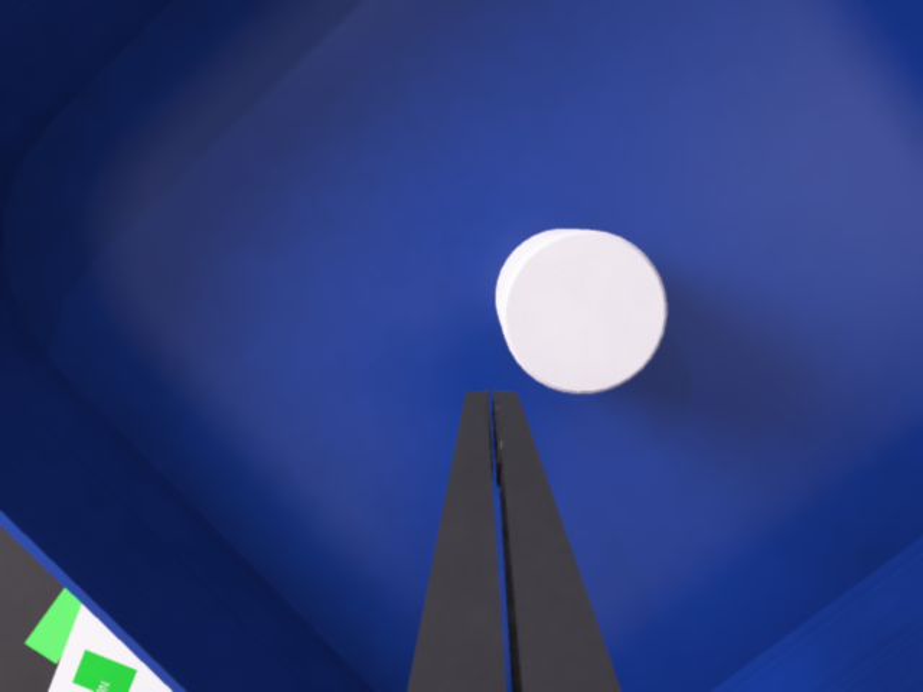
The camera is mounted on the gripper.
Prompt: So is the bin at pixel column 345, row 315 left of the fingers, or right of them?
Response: Left

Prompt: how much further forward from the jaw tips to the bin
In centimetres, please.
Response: 7.2 cm

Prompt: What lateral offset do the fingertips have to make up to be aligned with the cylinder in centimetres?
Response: Right 2.5 cm

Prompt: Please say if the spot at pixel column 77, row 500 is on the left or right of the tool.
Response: Left

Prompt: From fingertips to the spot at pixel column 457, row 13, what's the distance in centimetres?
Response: 12.8 cm

